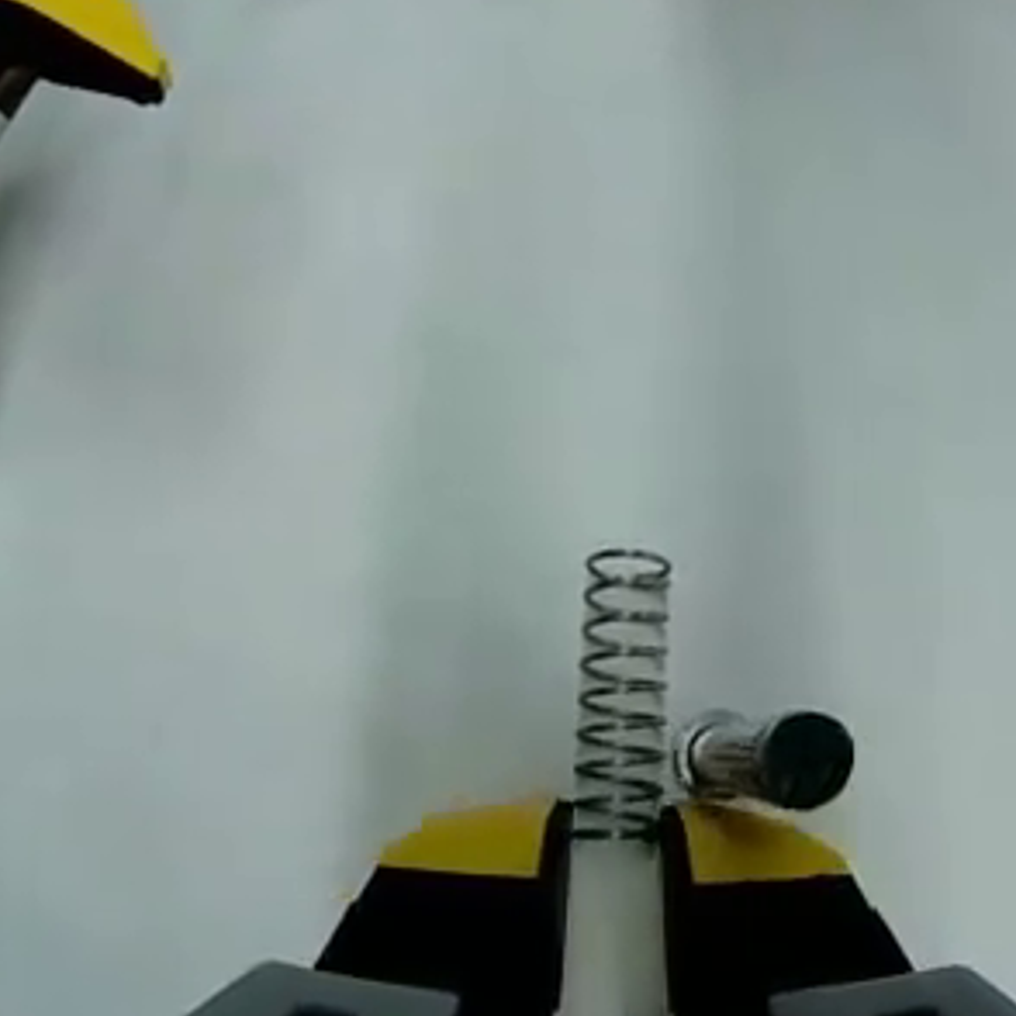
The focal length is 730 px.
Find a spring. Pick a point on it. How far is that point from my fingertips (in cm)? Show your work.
Where the fingertips would meet: at (625, 824), depth ≈ 12.5 cm
Spring: at (623, 627), depth ≈ 13.8 cm
Forward = object depth - fingertip depth = 13.8 - 12.5 = 1.3 cm
Right of the fingertips ≈ 0.0 cm
Down from the fingertips ≈ -3.6 cm
Straight-line distance = √(forward² + right² + down²) = √(1.3² + 0.0² + (-3.6)²) = 3.8 cm
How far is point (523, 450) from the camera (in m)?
0.15
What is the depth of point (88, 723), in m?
0.13
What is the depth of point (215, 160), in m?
0.18
